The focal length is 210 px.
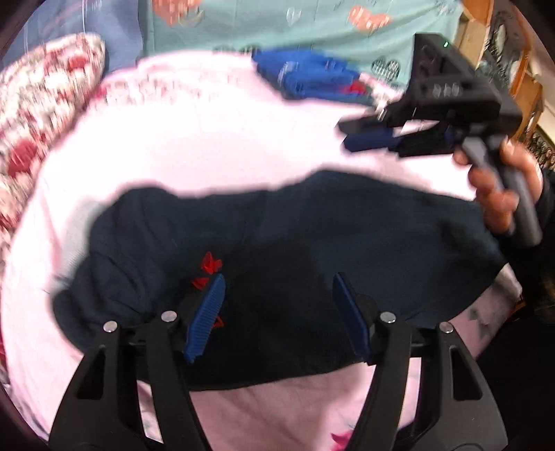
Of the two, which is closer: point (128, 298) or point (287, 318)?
point (128, 298)

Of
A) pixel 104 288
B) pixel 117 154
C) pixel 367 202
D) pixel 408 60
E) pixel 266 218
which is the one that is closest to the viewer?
pixel 104 288

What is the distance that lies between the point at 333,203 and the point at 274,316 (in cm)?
11.0

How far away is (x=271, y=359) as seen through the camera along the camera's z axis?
0.356ft

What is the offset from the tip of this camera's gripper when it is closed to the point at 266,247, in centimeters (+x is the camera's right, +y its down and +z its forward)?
(-0.7, -1.6, 2.2)

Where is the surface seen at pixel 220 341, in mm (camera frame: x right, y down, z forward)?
(-34, 72, 109)

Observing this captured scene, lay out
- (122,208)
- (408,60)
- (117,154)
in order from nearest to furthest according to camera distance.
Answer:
1. (122,208)
2. (117,154)
3. (408,60)

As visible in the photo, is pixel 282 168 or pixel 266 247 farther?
pixel 282 168

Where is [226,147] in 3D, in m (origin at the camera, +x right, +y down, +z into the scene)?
(-0.063, -0.091, 0.249)

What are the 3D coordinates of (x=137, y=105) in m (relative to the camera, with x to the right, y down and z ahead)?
(-0.261, -0.214, 0.291)

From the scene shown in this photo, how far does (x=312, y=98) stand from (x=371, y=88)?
19.5 centimetres

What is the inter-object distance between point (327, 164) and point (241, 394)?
0.25m

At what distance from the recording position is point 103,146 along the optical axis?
0.22 m

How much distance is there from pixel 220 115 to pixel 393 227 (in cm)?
28.3

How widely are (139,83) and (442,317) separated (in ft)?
2.15

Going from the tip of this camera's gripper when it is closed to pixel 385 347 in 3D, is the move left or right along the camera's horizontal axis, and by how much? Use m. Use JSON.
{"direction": "right", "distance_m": 0.039}

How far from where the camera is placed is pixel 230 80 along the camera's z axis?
1.248 feet

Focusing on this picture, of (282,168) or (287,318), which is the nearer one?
(287,318)

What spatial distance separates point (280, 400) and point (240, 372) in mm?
33

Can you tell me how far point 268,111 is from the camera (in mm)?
322

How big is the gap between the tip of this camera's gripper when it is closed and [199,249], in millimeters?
54

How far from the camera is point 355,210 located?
18.4 cm

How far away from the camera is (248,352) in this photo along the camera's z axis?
0.11 m

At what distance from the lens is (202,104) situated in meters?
0.31

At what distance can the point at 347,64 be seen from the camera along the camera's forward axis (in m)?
0.39

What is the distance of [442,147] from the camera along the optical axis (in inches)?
5.89

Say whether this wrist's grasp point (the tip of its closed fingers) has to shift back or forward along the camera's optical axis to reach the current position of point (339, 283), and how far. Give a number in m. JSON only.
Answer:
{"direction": "back", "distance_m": 0.025}
